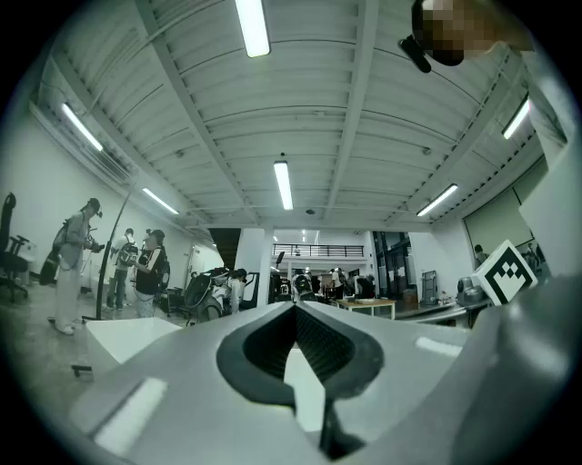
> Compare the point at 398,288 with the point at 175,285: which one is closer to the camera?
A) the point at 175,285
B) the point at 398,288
A
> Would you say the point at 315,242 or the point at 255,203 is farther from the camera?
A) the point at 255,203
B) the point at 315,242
B
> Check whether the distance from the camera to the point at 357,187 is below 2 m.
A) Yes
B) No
B
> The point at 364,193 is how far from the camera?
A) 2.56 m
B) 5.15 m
A
